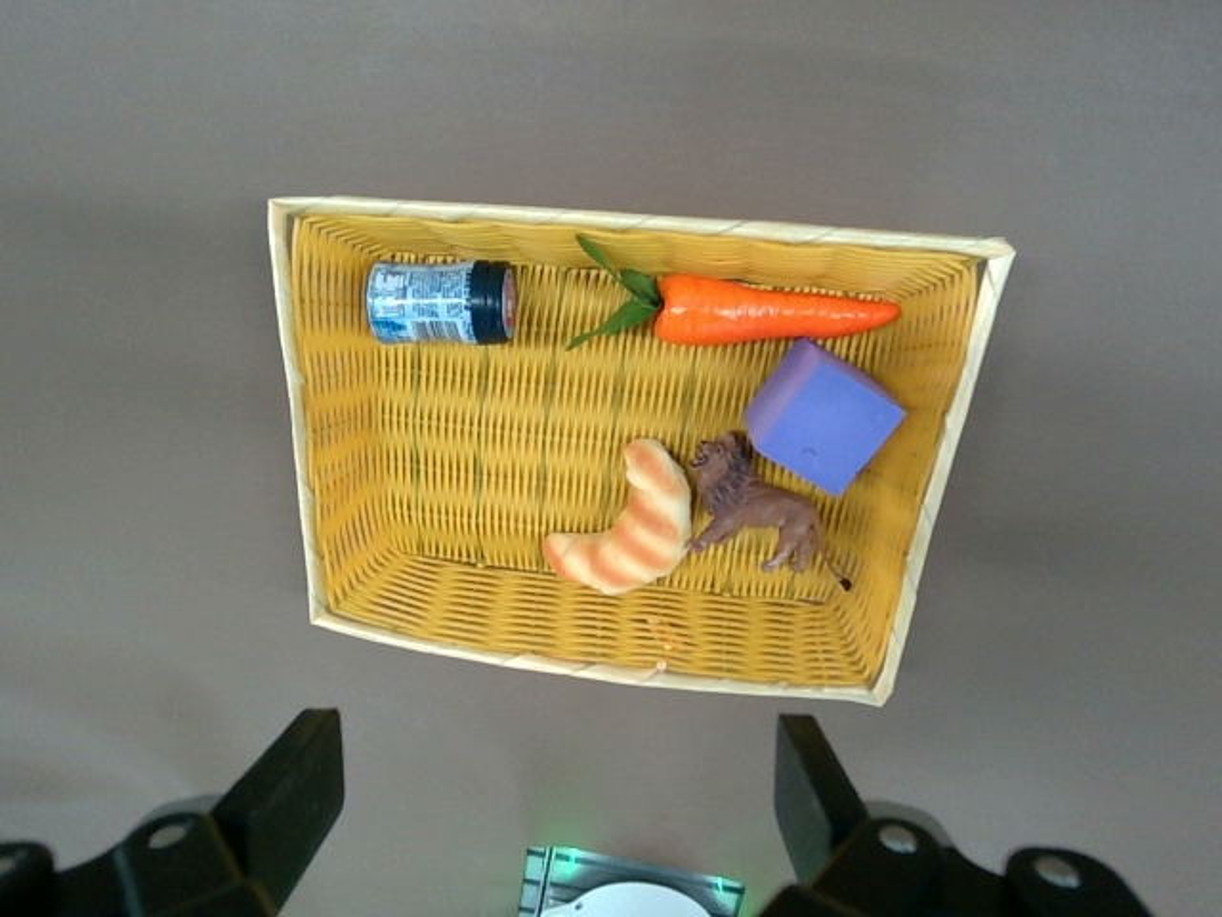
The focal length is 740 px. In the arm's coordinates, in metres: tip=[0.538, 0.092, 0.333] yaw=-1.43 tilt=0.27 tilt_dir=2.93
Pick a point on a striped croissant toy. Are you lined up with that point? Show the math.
Striped croissant toy: pixel (621, 558)
Spot straight below the gripper: (641, 366)
Gap right in the image ≈ -0.011 m
Gap up in the image ≈ -0.123 m
Image right, in the arm's axes = (cos(yaw), sin(yaw)) = (cos(-1.43), sin(-1.43)) = (0.140, -0.990)
Image up, in the arm's axes = (-sin(yaw), cos(yaw)) = (0.990, 0.140)
Move = gap right × image right + gap up × image up = -0.011 × (0.140, -0.990) + (-0.123) × (0.990, 0.140) = (-0.123, -0.006) m
Target = tip + move = (0.538, 0.092) + (-0.123, -0.006) = (0.415, 0.086) m
Distance to move = √((-0.123)² + (-0.006)²) = 0.123 m
Lined up (within 0.02 m)? 0.123 ≥ 0.02, so no
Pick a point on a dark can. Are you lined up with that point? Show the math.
Dark can: pixel (464, 300)
Spot straight below the gripper: (641, 366)
Gap right in the image ≈ -0.096 m
Gap up in the image ≈ 0.049 m
Image right, in the arm's axes = (cos(yaw), sin(yaw)) = (cos(-1.43), sin(-1.43)) = (0.140, -0.990)
Image up, in the arm's axes = (-sin(yaw), cos(yaw)) = (0.990, 0.140)
Move = gap right × image right + gap up × image up = -0.096 × (0.140, -0.990) + 0.049 × (0.990, 0.140) = (0.035, 0.102) m
Target = tip + move = (0.538, 0.092) + (0.035, 0.102) = (0.573, 0.194) m
Distance to move = √(0.035² + 0.102²) = 0.108 m
Lined up (within 0.02 m)? 0.108 ≥ 0.02, so no
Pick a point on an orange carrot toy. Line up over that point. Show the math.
Orange carrot toy: pixel (697, 310)
Spot straight below the gripper: (641, 366)
Gap right in the image ≈ 0.034 m
Gap up in the image ≈ 0.041 m
Image right, in the arm's axes = (cos(yaw), sin(yaw)) = (cos(-1.43), sin(-1.43)) = (0.140, -0.990)
Image up, in the arm's axes = (-sin(yaw), cos(yaw)) = (0.990, 0.140)
Move = gap right × image right + gap up × image up = 0.034 × (0.140, -0.990) + 0.041 × (0.990, 0.140) = (0.045, -0.028) m
Target = tip + move = (0.538, 0.092) + (0.045, -0.028) = (0.583, 0.064) m
Distance to move = √(0.045² + (-0.028)²) = 0.053 m
Lined up before moving (within 0.02 m)? 0.053 ≥ 0.02, so no
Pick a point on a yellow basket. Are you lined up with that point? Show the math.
Yellow basket: pixel (447, 453)
Spot straight below the gripper: (641, 366)
Gap right in the image ≈ -0.132 m
Gap up in the image ≈ -0.063 m
Image right, in the arm's axes = (cos(yaw), sin(yaw)) = (cos(-1.43), sin(-1.43)) = (0.140, -0.990)
Image up, in the arm's axes = (-sin(yaw), cos(yaw)) = (0.990, 0.140)
Move = gap right × image right + gap up × image up = -0.132 × (0.140, -0.990) + (-0.063) × (0.990, 0.140) = (-0.081, 0.122) m
Target = tip + move = (0.538, 0.092) + (-0.081, 0.122) = (0.457, 0.214) m
Distance to move = √((-0.081)² + 0.122²) = 0.146 m
Lined up (within 0.02 m)? 0.146 ≥ 0.02, so no
